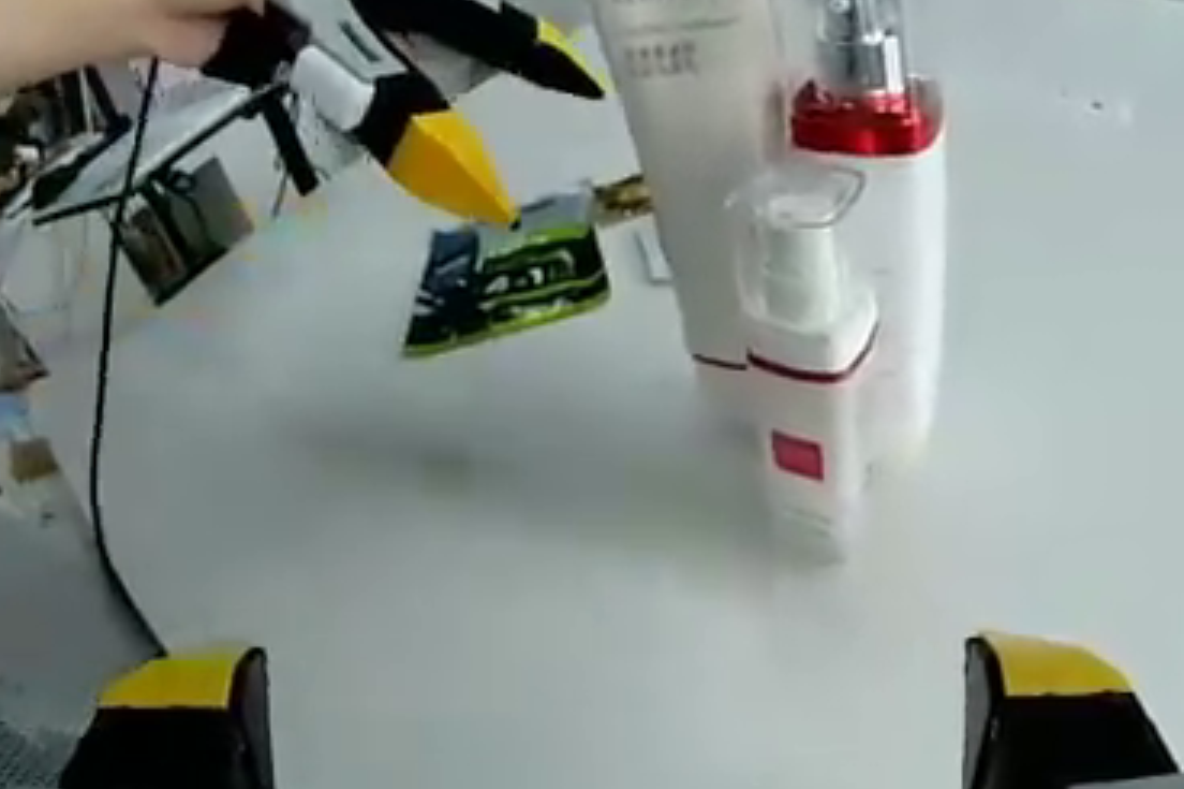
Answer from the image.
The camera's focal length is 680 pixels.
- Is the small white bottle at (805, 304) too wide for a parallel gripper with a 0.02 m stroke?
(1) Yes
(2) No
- 1
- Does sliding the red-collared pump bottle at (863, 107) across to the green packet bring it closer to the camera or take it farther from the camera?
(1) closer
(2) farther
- 2
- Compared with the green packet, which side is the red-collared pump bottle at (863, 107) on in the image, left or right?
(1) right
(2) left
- 1
